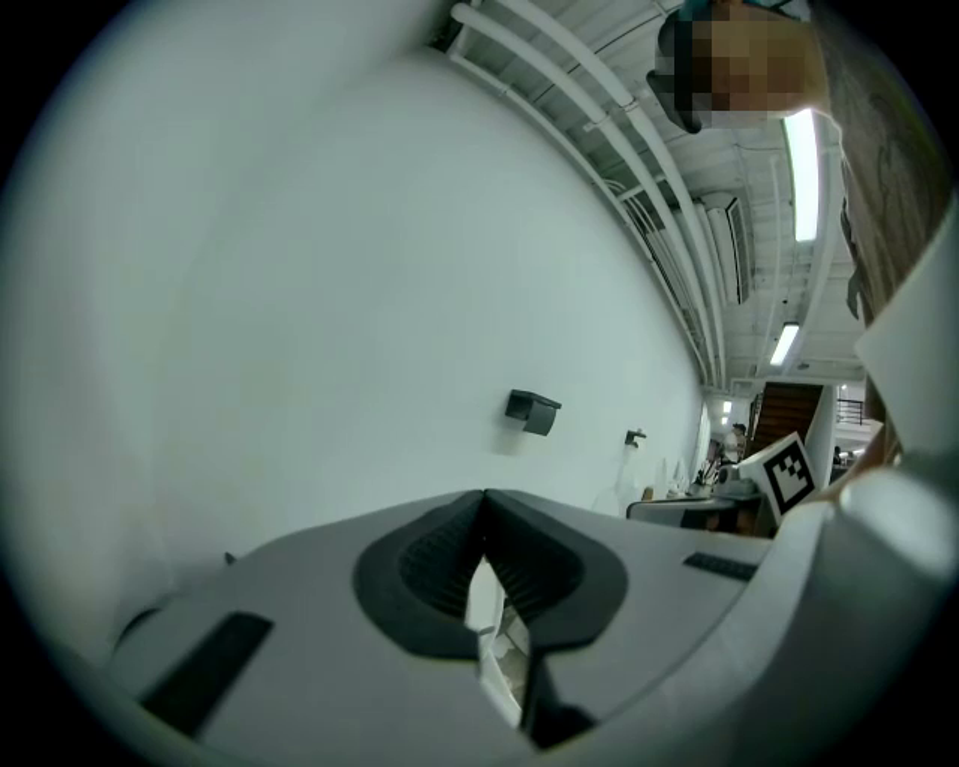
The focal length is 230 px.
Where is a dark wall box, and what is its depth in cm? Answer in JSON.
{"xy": [532, 411], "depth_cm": 73.4}
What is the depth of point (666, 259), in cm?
149.4
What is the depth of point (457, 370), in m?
0.70
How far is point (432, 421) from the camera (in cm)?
66.5
